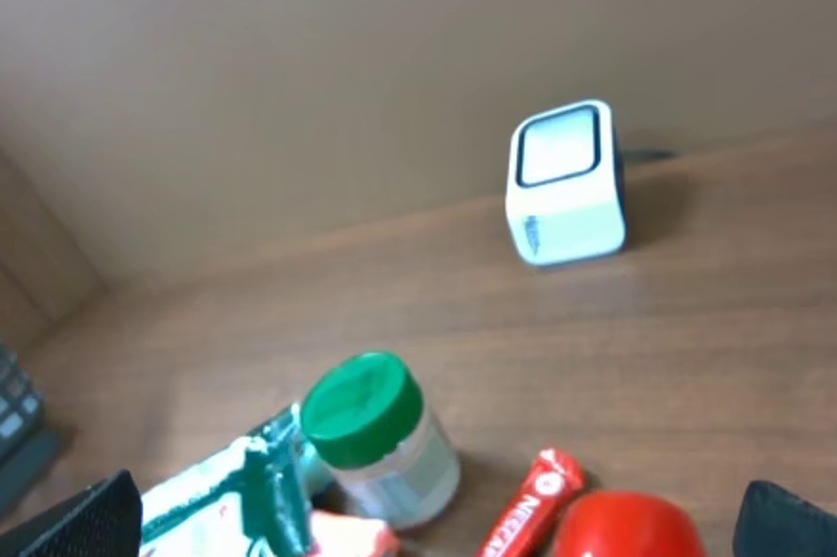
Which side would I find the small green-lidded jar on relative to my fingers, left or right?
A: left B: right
A: left
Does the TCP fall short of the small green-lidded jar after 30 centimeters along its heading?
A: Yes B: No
B: No
